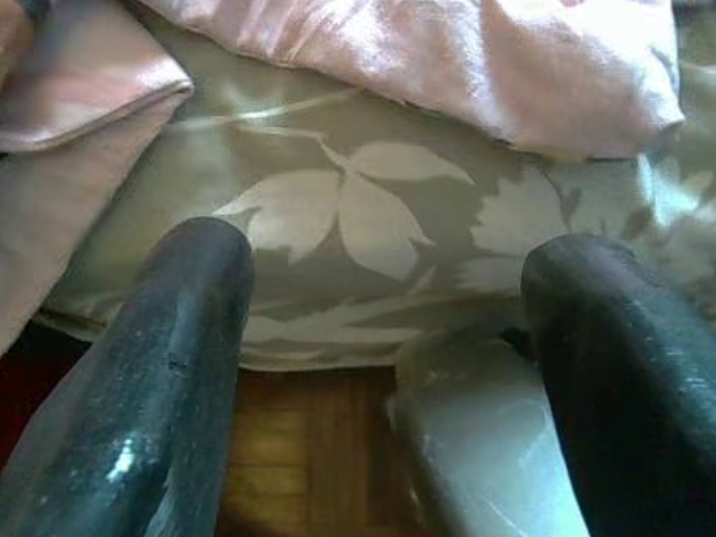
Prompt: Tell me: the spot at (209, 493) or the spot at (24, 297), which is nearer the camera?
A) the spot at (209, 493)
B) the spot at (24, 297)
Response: A

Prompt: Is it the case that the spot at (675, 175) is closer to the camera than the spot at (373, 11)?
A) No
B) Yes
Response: A

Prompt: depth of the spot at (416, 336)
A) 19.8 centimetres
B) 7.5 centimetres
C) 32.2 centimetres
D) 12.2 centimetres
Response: C

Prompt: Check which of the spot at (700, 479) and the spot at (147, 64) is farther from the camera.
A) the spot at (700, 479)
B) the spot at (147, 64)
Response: B

